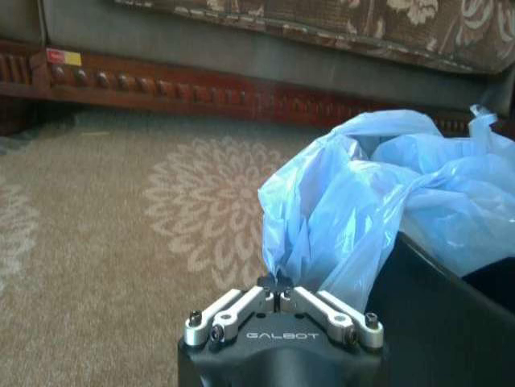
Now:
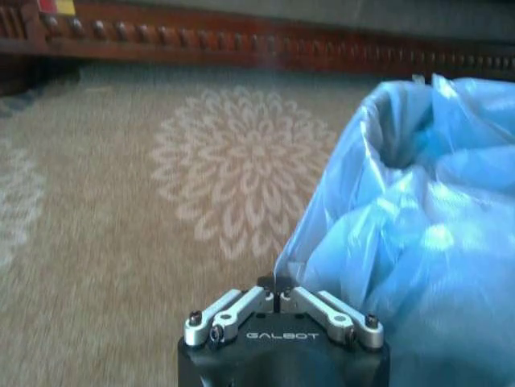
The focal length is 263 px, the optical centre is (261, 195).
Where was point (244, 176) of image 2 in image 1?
[233, 214]
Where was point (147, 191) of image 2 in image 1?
[141, 226]
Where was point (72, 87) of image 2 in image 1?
[68, 130]
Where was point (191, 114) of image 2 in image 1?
[183, 158]
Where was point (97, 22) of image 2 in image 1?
[101, 73]
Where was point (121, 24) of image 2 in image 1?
[123, 76]
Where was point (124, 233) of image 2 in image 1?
[118, 264]
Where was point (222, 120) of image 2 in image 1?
[212, 165]
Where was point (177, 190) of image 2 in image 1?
[170, 226]
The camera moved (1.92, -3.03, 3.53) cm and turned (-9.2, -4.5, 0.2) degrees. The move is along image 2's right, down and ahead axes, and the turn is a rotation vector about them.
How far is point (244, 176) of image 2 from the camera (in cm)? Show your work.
In image 1: (233, 214)
Lens distortion: small
Corrected for the turn = (233, 214) rotated by (9.2, 4.5, -0.2) degrees = (254, 172)
Shift in x = 254 - 244 = 10 px
Pixels from centre = 254 - 261 = -7 px
Depth = (focal length * move right - pixels from centre * move ahead) / shift = (263 * 1.92 - (-7) * 3.53) / 10 = (504.96 - (-24.71)) / 10 = 529.67 / 10 = 53.0 cm
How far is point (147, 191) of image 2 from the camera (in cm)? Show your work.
In image 1: (141, 226)
Lens distortion: small, but non-square pixels can throw off triangulation
Depth by eye: about 46.4 cm
